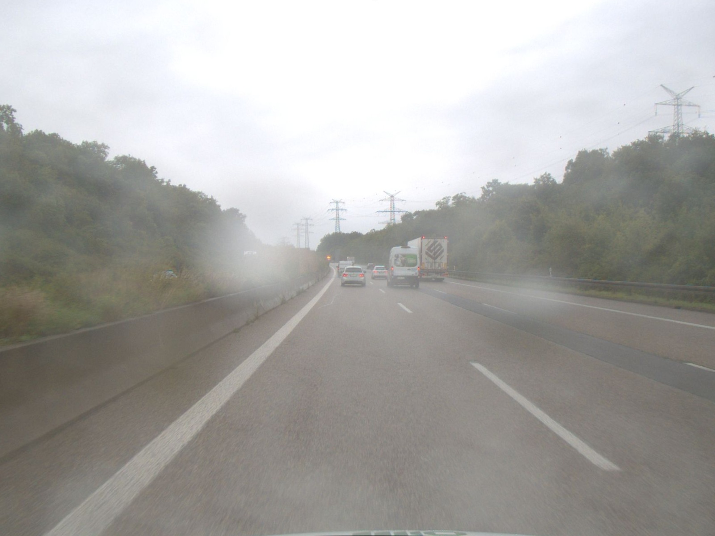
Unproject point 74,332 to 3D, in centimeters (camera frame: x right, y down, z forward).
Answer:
(-290, 64, 747)

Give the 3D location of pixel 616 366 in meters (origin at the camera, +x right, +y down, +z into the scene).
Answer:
(3.97, 1.44, 10.99)

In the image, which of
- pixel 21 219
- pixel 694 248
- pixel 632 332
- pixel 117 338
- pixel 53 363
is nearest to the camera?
pixel 53 363

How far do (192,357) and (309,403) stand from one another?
4.28 metres

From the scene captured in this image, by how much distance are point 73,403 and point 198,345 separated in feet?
17.8

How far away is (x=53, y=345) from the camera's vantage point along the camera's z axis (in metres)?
6.93

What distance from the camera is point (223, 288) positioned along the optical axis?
16.5 m

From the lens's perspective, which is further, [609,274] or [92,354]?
[609,274]

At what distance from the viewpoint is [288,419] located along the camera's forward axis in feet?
23.8

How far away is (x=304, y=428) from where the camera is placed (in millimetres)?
6794

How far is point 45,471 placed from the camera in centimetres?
543

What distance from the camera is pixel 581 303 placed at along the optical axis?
29542 millimetres

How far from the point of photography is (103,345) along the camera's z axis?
8.23 m

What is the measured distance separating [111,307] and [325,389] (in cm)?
291

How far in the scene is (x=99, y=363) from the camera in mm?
7927

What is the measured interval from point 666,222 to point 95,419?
38.2 meters

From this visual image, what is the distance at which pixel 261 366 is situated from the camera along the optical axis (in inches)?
435

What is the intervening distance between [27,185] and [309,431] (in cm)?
7872

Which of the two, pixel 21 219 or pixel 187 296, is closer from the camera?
pixel 187 296

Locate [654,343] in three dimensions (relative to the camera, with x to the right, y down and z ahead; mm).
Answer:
(5871, 1429, 14156)

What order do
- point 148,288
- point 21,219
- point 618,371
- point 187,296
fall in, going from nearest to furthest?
point 618,371, point 148,288, point 187,296, point 21,219

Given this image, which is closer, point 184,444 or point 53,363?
point 184,444

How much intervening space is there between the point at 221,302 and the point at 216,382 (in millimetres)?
6553
